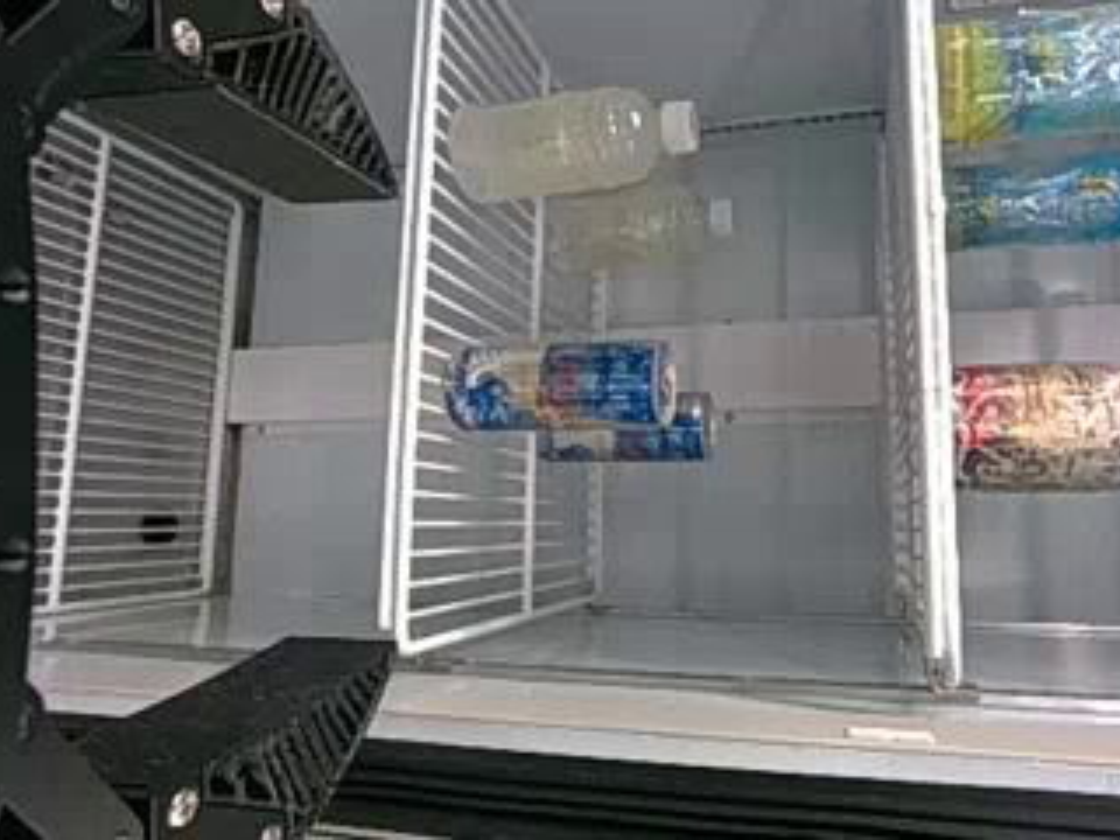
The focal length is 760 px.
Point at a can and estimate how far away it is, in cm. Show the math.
Pixel: (530, 386)
Opposite edges: (558, 344), (561, 428)
Span in pixels = sqrt((561 - 558)**2 + (428 - 344)**2) = 84 px
True span ~ 5.0 cm
Distance = focal length * true span / span in pixels = 760 * 5.0 / 84 = 45.2 cm
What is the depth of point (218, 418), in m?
0.844
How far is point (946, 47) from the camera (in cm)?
39.7
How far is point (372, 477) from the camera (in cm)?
80.5
